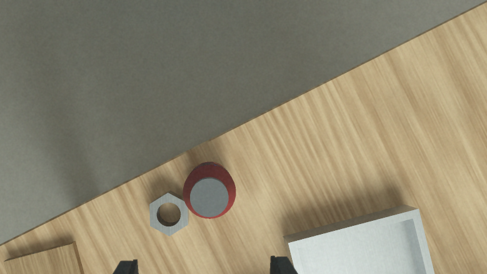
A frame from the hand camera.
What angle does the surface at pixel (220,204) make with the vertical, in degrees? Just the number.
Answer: 90
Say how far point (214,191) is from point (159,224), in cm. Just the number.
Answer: 12
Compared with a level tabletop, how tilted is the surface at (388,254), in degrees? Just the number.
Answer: 0
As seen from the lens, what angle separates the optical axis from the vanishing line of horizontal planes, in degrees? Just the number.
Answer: 85
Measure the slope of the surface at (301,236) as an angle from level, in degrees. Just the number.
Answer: 89
